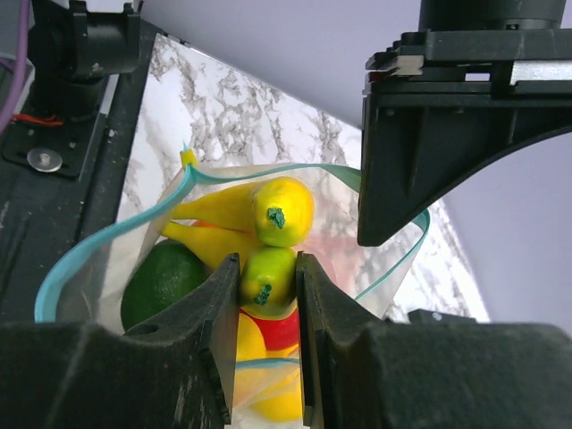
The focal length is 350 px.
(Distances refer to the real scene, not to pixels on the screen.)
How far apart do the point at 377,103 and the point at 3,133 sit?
383 mm

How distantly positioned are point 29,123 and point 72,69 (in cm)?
9.9

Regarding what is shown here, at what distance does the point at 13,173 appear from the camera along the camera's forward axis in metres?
0.341

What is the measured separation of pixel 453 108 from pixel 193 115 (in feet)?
1.450

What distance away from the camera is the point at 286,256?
13.1cm

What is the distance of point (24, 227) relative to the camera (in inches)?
12.75

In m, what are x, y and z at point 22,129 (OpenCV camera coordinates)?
(-0.279, -0.092, 0.363)

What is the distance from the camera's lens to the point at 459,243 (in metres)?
0.798

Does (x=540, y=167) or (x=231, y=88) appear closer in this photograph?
(x=231, y=88)

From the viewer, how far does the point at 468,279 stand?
73.8 cm

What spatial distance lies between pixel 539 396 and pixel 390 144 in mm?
147

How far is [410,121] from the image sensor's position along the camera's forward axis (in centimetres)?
15.9

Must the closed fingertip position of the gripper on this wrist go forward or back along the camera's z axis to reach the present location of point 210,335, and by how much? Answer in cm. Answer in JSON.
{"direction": "back", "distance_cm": 7.5}

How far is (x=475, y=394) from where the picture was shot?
0.097 ft

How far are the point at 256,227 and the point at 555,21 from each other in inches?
5.52

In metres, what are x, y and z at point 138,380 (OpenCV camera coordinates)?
(-0.020, 0.022, 0.047)

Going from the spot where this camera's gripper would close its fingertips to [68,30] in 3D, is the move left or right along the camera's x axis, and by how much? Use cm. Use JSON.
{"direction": "left", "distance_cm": 18.5}

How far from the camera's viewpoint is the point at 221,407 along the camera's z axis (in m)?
0.087

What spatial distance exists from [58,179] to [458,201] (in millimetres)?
807

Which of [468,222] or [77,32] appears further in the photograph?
[468,222]

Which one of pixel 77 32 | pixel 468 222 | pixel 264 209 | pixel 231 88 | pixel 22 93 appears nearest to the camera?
pixel 264 209

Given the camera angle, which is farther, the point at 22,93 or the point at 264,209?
the point at 22,93

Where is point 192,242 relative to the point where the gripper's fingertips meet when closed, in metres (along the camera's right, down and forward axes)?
(-0.047, -0.005, 0.043)

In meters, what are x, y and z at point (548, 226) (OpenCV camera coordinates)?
(0.499, 0.018, 0.665)

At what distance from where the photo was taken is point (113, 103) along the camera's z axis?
18.10 inches

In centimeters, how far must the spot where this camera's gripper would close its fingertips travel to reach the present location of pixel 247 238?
2.3

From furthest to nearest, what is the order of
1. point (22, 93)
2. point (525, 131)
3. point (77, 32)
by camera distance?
point (22, 93), point (77, 32), point (525, 131)
